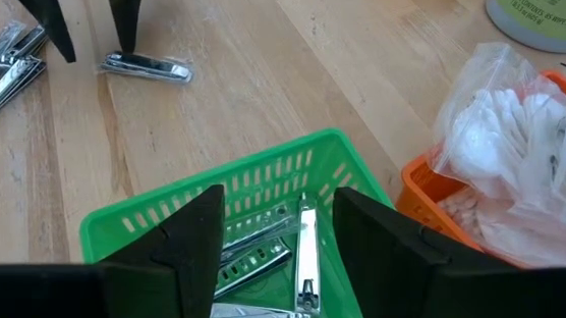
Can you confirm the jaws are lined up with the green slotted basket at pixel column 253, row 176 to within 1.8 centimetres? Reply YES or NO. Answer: NO
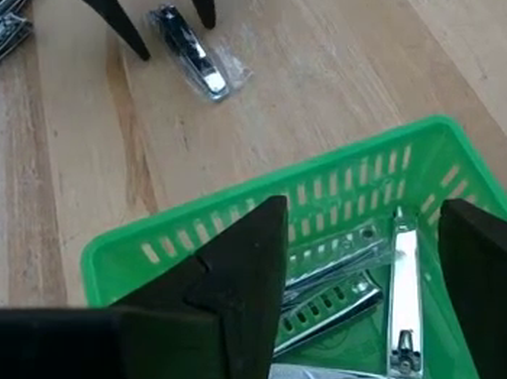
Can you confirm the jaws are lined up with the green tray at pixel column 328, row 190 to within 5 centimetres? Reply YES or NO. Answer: YES
